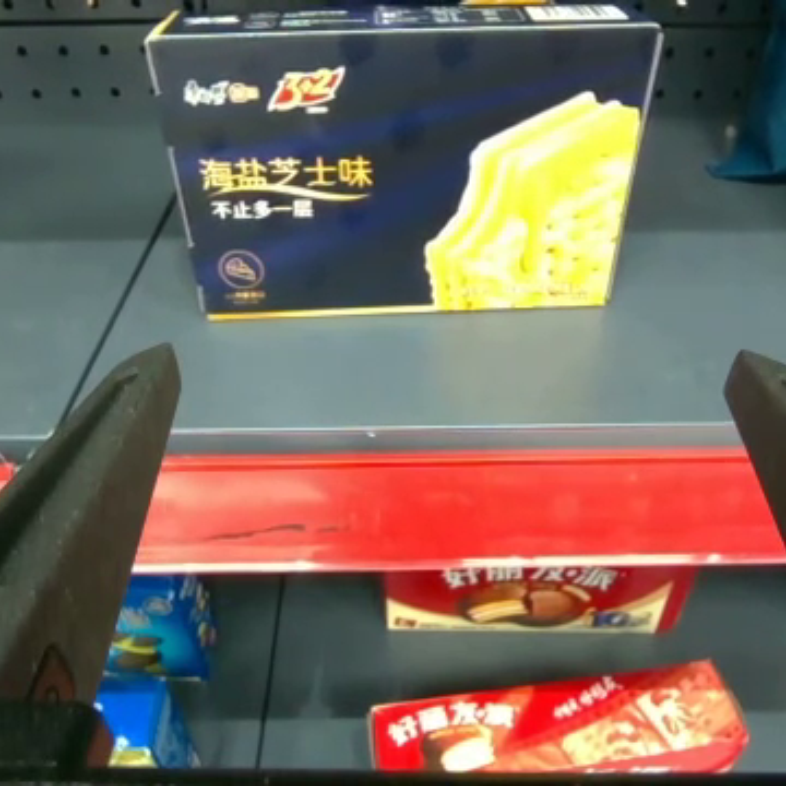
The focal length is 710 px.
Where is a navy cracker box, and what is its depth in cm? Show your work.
Pixel: (400, 162)
Edges: (171, 166), (638, 150)
Size in the image = sqrt((638 - 171)**2 + (166 - 150)**2) = 467 px
Real size ~ 18.6 cm
Distance from the camera = focal length * real size / size in the image = 710 * 18.6 / 467 = 28.3 cm
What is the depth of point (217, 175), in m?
0.278
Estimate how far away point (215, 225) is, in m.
0.291
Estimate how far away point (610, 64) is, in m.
0.264
